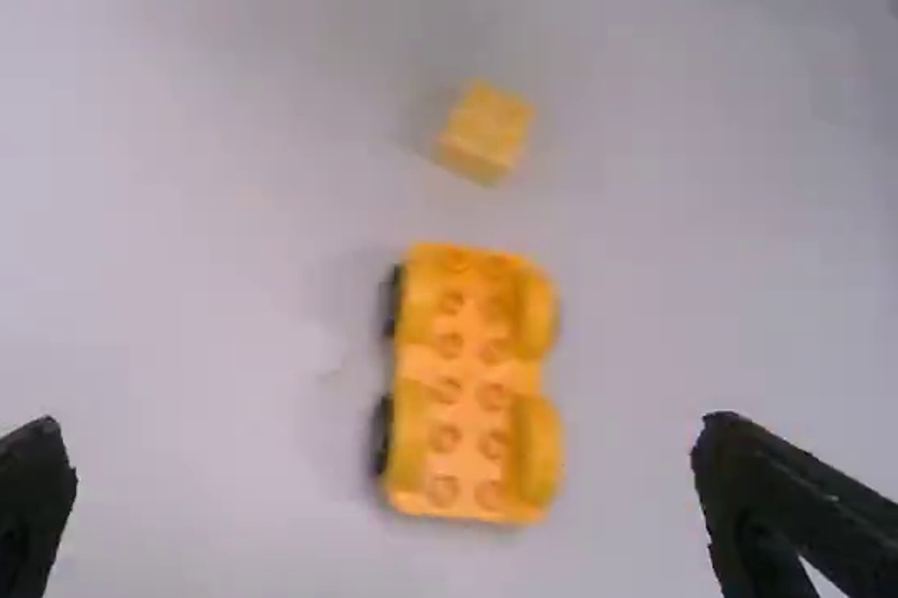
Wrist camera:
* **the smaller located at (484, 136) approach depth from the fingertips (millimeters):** 195
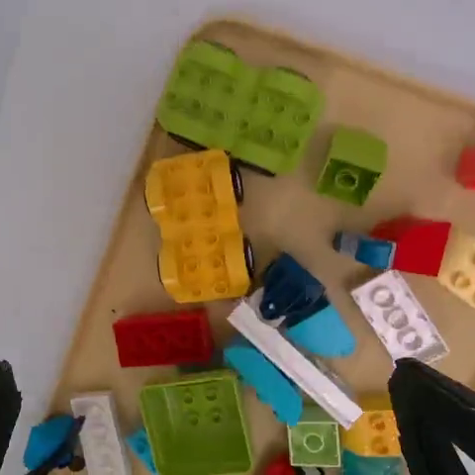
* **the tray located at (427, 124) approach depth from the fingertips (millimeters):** 175
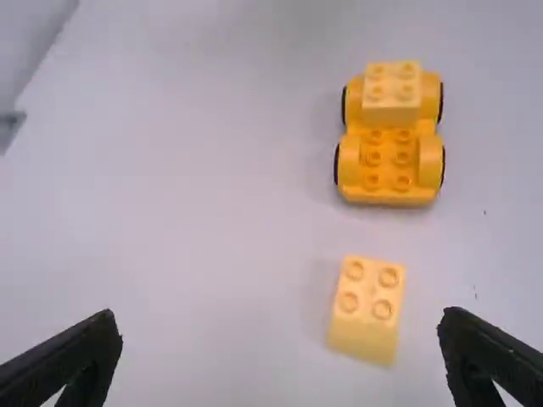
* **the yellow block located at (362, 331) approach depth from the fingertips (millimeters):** 45
